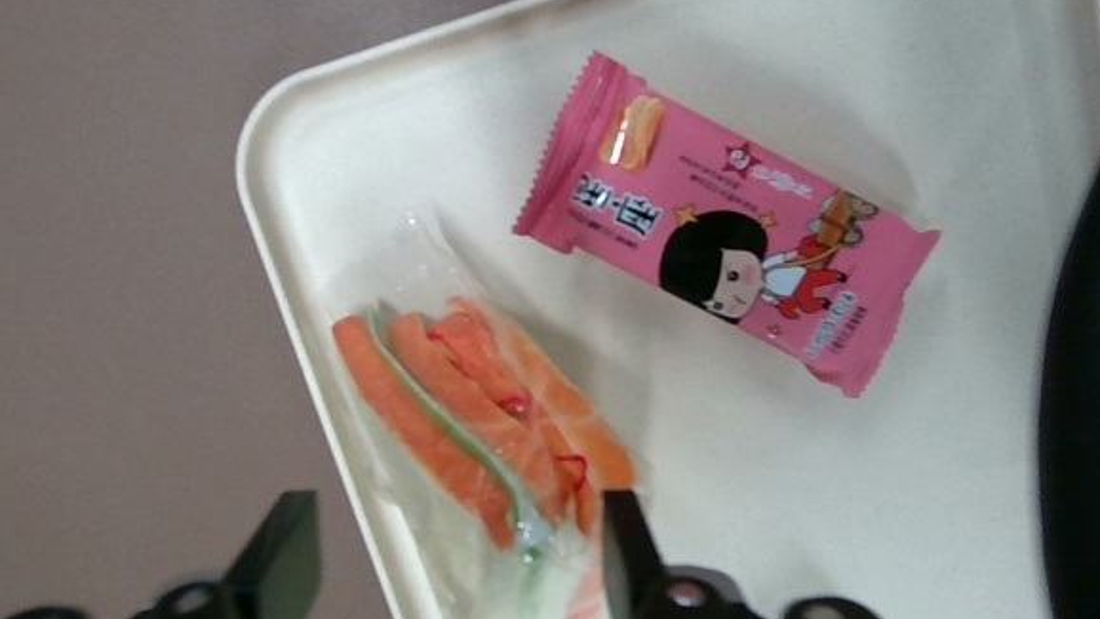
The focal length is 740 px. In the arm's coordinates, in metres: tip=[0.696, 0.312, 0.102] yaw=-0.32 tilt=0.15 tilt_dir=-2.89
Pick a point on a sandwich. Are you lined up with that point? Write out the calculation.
Sandwich: pixel (467, 416)
Going straight down, the gripper lands at: (512, 377)
Error right in the image ≈ -0.014 m
Error up in the image ≈ -0.011 m
Image right, in the arm's axes = (cos(yaw), sin(yaw)) = (cos(-0.32), sin(-0.32)) = (0.949, -0.315)
Image up, in the arm's axes = (-sin(yaw), cos(yaw)) = (0.315, 0.949)
Move = error right × image right + error up × image up = -0.014 × (0.949, -0.315) + (-0.011) × (0.315, 0.949) = (-0.017, -0.006) m
New position = tip + move = (0.696, 0.312) + (-0.017, -0.006) = (0.679, 0.306) m
Length of the move = √((-0.017)² + (-0.006)²) = 0.018 m
Lined up (within 0.02 m)? 0.018 < 0.02, so yes
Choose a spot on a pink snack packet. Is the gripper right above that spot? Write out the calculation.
Pink snack packet: pixel (731, 227)
Going straight down, the gripper lands at: (512, 377)
Error right in the image ≈ 0.064 m
Error up in the image ≈ 0.050 m
Image right, in the arm's axes = (cos(yaw), sin(yaw)) = (cos(-0.32), sin(-0.32)) = (0.949, -0.315)
Image up, in the arm's axes = (-sin(yaw), cos(yaw)) = (0.315, 0.949)
Move = error right × image right + error up × image up = 0.064 × (0.949, -0.315) + 0.050 × (0.315, 0.949) = (0.076, 0.027) m
New position = tip + move = (0.696, 0.312) + (0.076, 0.027) = (0.772, 0.339) m
Length of the move = √(0.076² + 0.027²) = 0.081 m
Lined up (within 0.02 m)? 0.081 ≥ 0.02, so no
